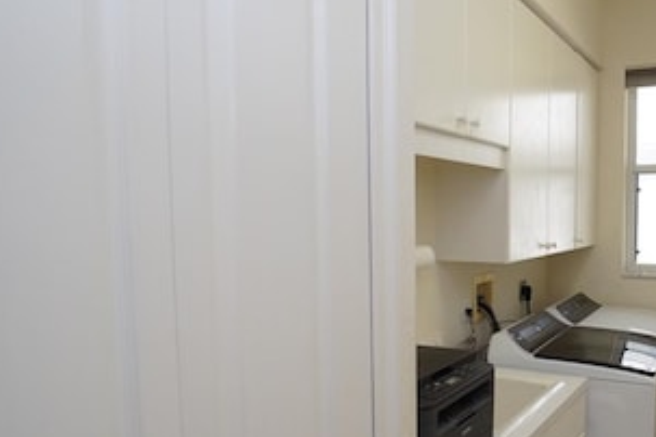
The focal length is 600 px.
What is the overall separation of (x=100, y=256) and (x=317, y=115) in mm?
362

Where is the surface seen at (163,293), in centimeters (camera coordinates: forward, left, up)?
(67, 16, -8)

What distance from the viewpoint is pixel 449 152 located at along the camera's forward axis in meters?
1.72

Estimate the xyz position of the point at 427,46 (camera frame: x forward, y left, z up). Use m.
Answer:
(1.59, -0.27, 0.44)

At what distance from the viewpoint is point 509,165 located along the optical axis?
2.07m

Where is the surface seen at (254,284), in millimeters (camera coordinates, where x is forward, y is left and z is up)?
(771, 81, -84)

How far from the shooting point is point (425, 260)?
1990mm

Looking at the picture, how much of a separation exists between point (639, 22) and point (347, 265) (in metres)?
2.97

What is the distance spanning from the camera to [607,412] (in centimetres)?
206

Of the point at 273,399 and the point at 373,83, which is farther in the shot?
the point at 373,83

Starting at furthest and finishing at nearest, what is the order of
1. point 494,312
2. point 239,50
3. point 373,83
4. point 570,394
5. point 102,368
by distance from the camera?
point 494,312
point 570,394
point 373,83
point 239,50
point 102,368

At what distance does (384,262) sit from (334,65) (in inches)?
12.0

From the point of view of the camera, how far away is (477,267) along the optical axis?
2529 mm

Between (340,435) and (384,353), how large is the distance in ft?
0.48

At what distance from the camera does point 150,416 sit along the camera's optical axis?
66 centimetres

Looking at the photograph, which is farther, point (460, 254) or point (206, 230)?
point (460, 254)

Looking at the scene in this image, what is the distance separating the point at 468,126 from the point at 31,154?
1.38 meters

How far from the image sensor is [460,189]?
217cm

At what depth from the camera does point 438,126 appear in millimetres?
1625

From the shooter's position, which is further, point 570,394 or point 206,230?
point 570,394

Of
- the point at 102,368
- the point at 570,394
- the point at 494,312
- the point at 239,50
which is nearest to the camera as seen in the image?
the point at 102,368

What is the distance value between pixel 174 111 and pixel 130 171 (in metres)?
0.08

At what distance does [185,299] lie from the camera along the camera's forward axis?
2.26 ft
